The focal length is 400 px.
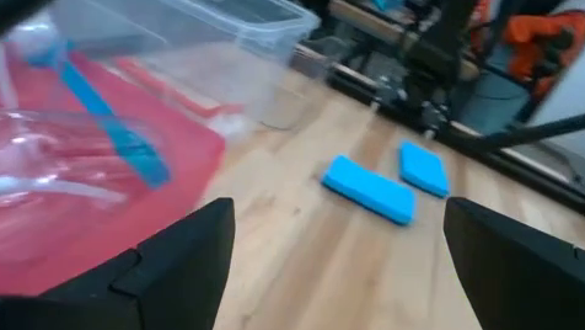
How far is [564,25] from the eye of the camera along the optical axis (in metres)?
1.641

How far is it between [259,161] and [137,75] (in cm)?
15.6

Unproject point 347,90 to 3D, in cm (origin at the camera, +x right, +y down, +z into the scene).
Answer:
(10.1, -13.8, 73.0)

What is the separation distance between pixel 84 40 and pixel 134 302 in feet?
1.089

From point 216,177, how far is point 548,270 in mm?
333

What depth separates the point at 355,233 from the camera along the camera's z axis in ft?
1.254

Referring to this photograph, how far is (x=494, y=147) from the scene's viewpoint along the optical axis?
26.48 inches

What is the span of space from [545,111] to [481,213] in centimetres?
425.1

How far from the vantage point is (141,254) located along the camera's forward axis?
0.242 ft

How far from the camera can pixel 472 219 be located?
0.298 feet

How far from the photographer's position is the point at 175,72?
1.046 feet

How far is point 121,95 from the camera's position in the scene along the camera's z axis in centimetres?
31.0

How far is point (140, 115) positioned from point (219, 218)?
241 mm

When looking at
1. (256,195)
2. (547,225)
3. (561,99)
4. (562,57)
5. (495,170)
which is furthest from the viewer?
(561,99)

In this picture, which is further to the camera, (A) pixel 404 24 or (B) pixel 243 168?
(A) pixel 404 24

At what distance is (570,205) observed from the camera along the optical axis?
0.657 m

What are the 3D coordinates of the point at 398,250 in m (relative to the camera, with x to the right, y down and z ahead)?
(0.103, 0.082, 0.384)

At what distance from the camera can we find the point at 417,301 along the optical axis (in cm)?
33.3

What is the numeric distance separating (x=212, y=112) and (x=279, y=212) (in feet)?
0.354

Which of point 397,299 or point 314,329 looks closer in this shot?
point 314,329

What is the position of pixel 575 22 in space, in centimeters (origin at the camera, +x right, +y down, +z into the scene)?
(122.9, -61.5, 164.7)

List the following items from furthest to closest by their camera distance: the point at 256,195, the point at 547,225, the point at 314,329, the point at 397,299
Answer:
the point at 547,225 > the point at 256,195 > the point at 397,299 > the point at 314,329

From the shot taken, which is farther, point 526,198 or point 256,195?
point 526,198
